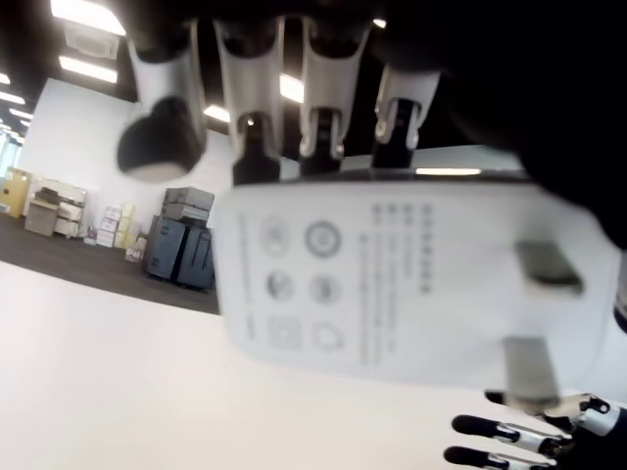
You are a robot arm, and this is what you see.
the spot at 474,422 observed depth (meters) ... 0.20
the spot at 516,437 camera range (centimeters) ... 19
